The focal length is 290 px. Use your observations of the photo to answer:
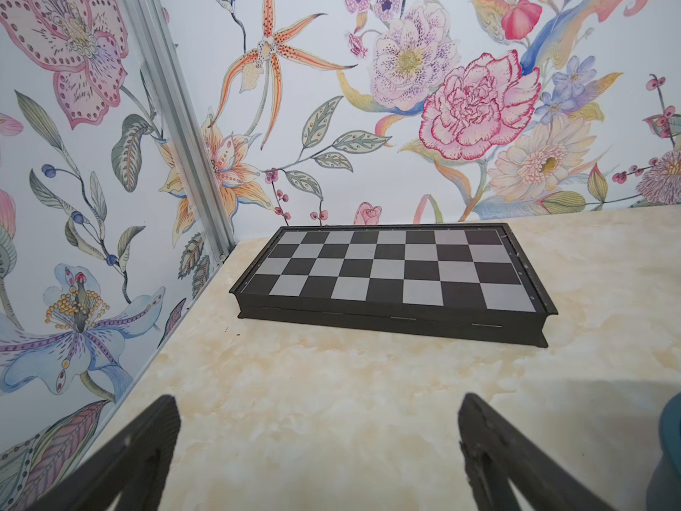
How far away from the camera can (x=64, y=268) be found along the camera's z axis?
26.9 centimetres

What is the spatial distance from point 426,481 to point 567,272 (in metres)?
0.282

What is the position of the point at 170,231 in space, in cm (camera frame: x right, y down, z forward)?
(-26.0, -3.5, 42.0)

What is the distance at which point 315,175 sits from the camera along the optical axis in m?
0.479

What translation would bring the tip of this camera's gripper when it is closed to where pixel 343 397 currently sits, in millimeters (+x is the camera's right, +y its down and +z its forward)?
(8, 63, 148)

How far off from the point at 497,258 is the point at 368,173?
23.5cm

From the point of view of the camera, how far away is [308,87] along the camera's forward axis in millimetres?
416

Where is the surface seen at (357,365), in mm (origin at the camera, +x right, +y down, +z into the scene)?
(15, 95, 270)

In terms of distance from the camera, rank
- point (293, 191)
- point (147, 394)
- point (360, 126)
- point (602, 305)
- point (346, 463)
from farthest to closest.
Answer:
1. point (293, 191)
2. point (360, 126)
3. point (602, 305)
4. point (147, 394)
5. point (346, 463)

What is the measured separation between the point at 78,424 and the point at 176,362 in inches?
4.27

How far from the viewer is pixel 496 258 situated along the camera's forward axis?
12.54 inches

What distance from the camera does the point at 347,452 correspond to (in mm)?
210

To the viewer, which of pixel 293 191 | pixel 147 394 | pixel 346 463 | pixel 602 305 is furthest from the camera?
pixel 293 191

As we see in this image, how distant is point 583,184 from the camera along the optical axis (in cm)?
46.4

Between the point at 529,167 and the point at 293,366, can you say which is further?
the point at 529,167

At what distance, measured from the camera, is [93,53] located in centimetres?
30.4

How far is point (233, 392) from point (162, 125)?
37.5 centimetres

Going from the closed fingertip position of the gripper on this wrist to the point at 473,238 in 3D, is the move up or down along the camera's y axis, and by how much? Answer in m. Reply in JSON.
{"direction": "up", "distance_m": 0.069}

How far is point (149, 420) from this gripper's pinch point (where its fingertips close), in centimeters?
5.1

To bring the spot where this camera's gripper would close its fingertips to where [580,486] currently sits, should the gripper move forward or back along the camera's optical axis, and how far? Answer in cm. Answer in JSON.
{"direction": "back", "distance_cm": 3.1}

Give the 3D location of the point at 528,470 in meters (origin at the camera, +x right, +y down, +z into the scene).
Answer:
(0.042, 0.046, 0.069)

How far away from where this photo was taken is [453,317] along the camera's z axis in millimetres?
270

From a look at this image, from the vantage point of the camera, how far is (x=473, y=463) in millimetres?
91

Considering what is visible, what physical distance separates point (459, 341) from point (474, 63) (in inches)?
13.56

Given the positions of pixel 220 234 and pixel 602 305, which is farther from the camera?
pixel 220 234

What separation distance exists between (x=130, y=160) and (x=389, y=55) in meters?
0.370

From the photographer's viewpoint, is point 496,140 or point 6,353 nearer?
point 6,353
